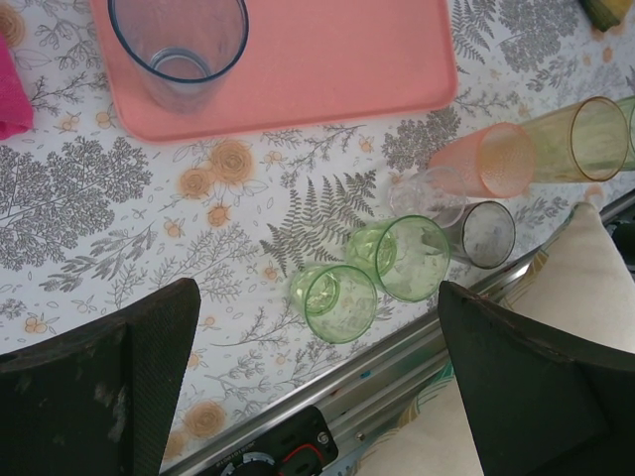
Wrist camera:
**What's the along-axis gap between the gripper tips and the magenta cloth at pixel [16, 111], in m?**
0.193

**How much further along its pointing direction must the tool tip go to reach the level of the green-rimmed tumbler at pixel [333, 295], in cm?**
12.6

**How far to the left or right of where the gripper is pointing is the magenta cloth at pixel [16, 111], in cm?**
left by 24.3

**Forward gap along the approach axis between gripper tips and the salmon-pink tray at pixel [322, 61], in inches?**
13.2

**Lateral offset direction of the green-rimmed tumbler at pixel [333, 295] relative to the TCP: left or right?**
right

